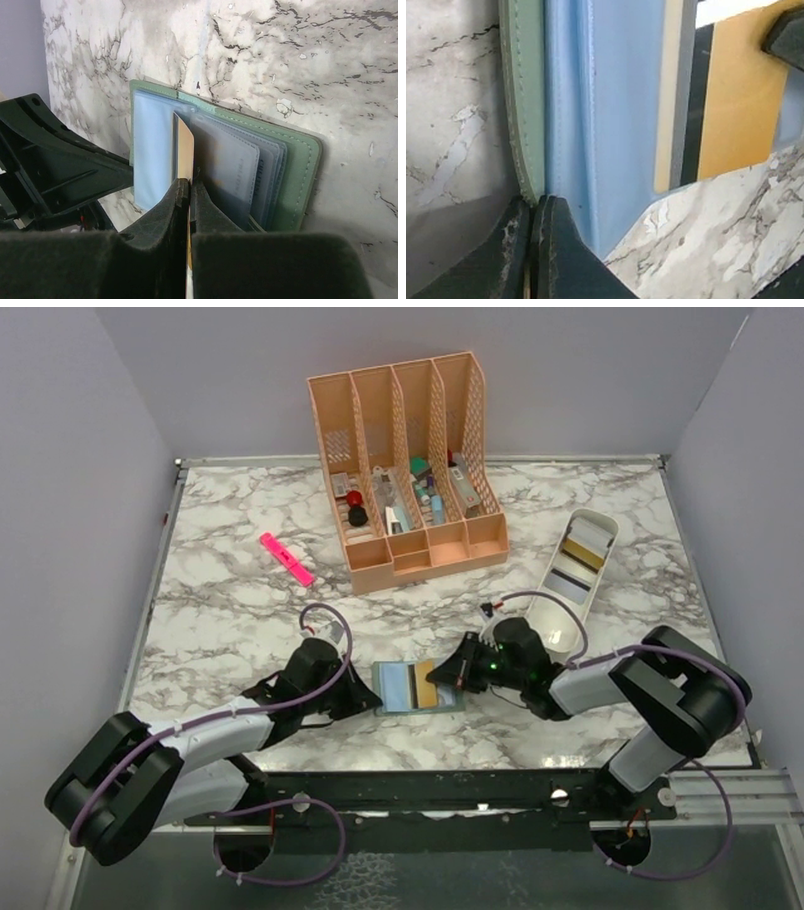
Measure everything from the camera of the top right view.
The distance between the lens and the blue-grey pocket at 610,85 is 5.7 inches.
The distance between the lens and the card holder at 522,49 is 4.9 inches.
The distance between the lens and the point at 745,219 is 10.5 inches.
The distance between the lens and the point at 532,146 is 5.3 inches.
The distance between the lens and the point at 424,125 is 4.7 inches.
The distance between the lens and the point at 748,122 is 7.7 inches.
